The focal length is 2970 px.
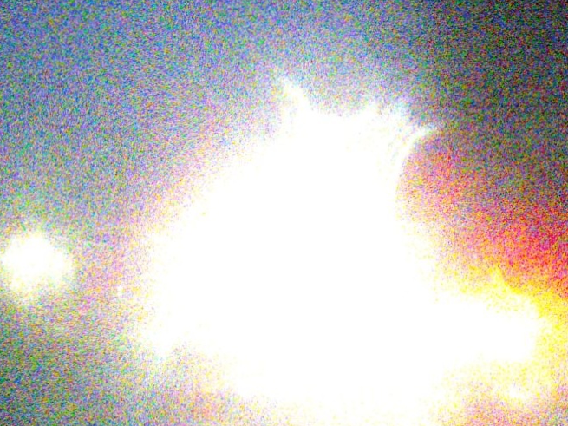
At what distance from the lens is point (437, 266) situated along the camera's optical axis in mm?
29903

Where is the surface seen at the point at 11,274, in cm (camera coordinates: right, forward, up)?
(-578, 6365, -131)

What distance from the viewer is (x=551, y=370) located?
98.3 feet

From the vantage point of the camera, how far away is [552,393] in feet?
98.0

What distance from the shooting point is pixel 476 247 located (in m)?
29.9

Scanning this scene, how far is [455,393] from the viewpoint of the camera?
29827 millimetres

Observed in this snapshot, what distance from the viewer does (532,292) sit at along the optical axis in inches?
1177

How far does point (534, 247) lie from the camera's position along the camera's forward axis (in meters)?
29.8

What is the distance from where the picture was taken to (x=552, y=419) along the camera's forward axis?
97.6ft

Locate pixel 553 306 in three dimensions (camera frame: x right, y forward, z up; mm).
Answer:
(2726, 29964, -943)

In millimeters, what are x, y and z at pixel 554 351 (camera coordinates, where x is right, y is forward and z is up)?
(2732, 29890, -1388)

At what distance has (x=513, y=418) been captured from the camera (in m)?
29.9
